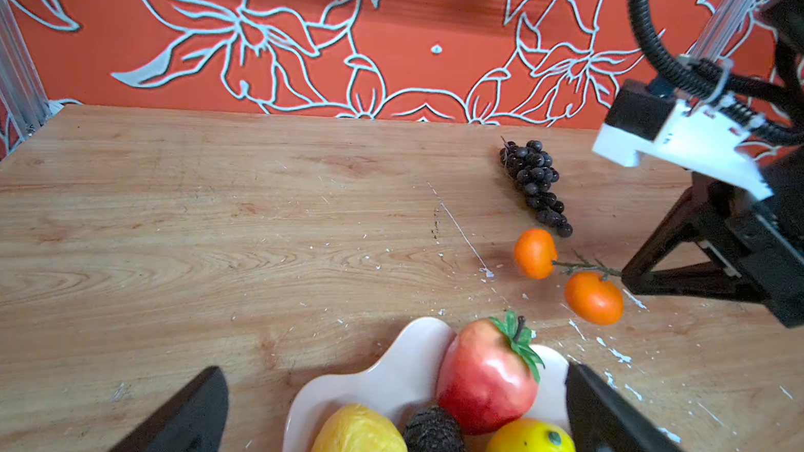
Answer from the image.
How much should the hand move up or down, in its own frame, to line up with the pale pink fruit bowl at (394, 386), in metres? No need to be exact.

0.15 m down

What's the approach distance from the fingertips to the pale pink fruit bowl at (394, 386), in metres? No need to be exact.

approx. 0.10 m

